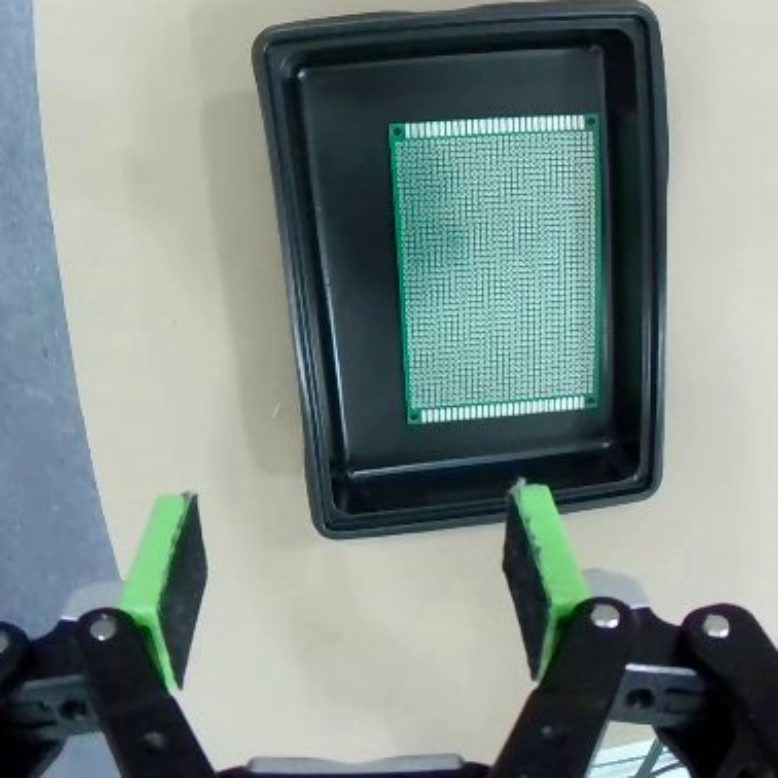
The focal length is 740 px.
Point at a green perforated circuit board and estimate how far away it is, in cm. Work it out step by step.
Location: (499, 196)
Endpoints: (493, 117), (512, 415)
Apparent span = √((512 - 493)² + (415 - 117)²) = 299 px
Real span ≈ 11.9 cm
Depth = focal length × real span / apparent span = 740 × 11.9 / 299 = 29.5 cm
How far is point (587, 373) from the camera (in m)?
0.292
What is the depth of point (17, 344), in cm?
119.9
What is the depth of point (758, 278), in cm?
28.6
